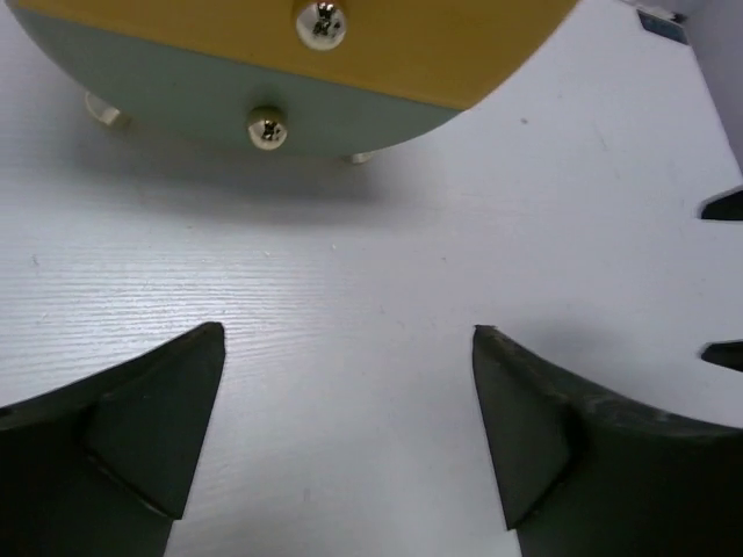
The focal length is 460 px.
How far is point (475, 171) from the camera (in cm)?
38.9
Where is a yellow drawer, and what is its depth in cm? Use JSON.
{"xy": [442, 52], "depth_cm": 20.2}
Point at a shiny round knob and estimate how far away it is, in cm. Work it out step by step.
Pixel: (320, 22)
Edge pixels: (296, 26), (346, 26)
Apparent span = 346 - 296 = 50 px
Real span ≈ 1.9 cm
Depth = focal length * real span / apparent span = 460 * 1.9 / 50 = 17.5 cm
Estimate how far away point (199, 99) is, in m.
0.220
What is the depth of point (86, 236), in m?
0.246
